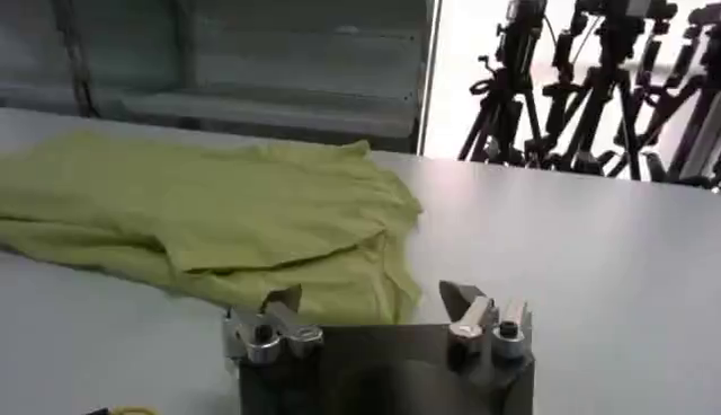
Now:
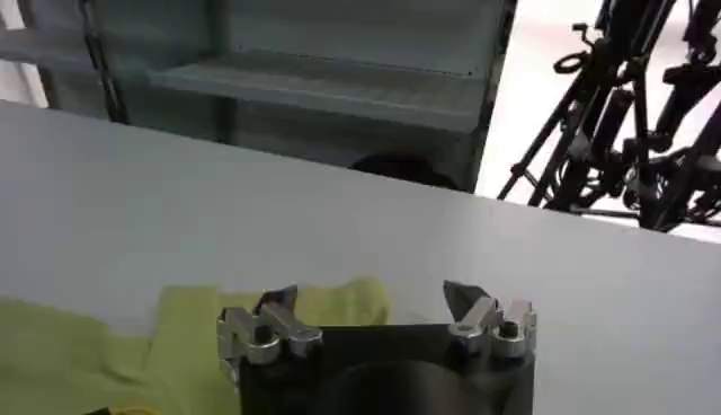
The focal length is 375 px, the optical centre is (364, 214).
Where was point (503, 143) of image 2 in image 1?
[437, 155]
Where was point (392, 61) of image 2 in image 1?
[341, 89]
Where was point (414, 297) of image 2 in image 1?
[367, 191]
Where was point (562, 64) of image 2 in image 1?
[476, 87]
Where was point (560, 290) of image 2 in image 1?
[454, 188]
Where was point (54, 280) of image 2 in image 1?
[136, 191]
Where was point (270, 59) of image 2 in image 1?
[234, 89]
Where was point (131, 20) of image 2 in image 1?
[110, 55]
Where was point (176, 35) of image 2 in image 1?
[148, 69]
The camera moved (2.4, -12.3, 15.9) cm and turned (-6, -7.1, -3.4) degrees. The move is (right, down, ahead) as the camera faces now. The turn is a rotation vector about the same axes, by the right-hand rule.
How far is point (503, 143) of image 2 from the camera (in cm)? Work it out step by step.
In image 1: (437, 155)
Lens distortion: small
With the camera's turn undone = (437, 155) rotated by (6, 7.1, 3.4) degrees = (494, 117)
Shift in y = 117 - 143 = -26 px
Pixels from centre = 117 - 214 = -97 px
Depth = (focal length * move down - pixels from centre * move ahead) / shift = (375 * (-12.3) - (-97) * 15.9) / (-26) = (-4612.5 - (-1542.3)) / (-26) = -3070.2 / (-26) = 118.1 cm
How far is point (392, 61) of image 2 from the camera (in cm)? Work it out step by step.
In image 1: (341, 89)
Lens distortion: small
With the camera's turn undone = (341, 89) rotated by (6, 7.1, 3.4) degrees = (397, 44)
Shift in y = 44 - 61 = -17 px
Pixels from centre = 44 - 214 = -170 px
Depth = (focal length * move down - pixels from centre * move ahead) / shift = (375 * (-12.3) - (-170) * 15.9) / (-17) = (-4612.5 - (-2703)) / (-17) = -1909.5 / (-17) = 112.3 cm
